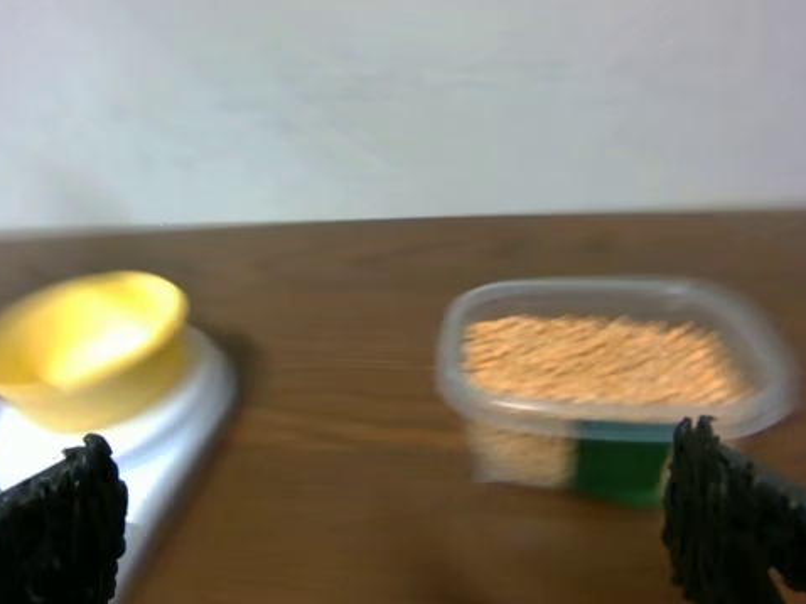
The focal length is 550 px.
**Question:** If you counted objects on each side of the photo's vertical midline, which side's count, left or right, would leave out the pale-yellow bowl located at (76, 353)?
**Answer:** right

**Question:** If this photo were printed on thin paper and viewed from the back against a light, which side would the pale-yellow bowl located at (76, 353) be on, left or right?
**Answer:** right

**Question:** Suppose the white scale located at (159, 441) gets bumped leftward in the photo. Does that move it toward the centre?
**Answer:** no

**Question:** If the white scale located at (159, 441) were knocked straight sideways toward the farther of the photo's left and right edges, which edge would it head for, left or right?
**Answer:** right

